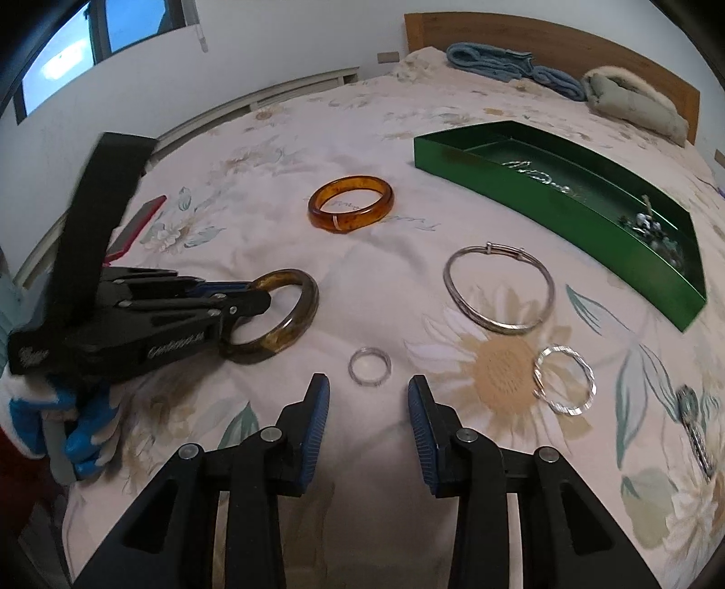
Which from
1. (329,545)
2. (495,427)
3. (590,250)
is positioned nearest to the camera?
(329,545)

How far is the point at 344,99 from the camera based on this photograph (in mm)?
704

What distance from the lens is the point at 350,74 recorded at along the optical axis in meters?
1.500

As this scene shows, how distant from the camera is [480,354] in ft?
0.418

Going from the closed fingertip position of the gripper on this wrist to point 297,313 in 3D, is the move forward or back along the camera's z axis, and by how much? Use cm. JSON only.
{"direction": "forward", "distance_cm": 2.4}

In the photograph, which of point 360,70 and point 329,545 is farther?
point 360,70

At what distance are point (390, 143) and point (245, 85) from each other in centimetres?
132.2

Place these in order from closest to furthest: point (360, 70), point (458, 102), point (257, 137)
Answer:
1. point (257, 137)
2. point (458, 102)
3. point (360, 70)

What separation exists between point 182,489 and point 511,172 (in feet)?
0.854

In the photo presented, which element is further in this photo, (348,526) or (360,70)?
(360,70)

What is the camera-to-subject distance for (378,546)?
79 mm

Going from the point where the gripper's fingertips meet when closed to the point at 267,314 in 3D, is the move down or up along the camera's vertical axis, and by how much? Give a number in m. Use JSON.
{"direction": "up", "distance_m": 0.033}

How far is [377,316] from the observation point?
0.151m

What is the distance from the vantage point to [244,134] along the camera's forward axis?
544 mm

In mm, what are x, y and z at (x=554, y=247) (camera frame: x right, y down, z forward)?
(134, -44, 167)

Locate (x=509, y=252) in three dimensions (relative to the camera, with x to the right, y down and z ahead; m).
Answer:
(0.095, -0.038, 0.169)

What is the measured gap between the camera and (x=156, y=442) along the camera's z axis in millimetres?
117

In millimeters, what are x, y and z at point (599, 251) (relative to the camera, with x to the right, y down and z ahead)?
(168, -42, 149)

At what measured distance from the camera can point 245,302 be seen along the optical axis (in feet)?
0.519

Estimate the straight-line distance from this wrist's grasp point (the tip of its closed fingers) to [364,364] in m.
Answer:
0.011

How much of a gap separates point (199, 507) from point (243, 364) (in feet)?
0.333

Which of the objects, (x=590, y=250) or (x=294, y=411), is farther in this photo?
(x=590, y=250)

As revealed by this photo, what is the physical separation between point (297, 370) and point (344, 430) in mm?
41

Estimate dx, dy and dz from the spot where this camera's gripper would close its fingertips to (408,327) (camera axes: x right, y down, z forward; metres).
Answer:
(0.019, -0.027, 0.014)

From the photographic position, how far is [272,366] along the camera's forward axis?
0.140m

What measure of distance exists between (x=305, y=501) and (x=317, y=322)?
9.5cm

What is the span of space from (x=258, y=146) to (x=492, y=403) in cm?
56.4
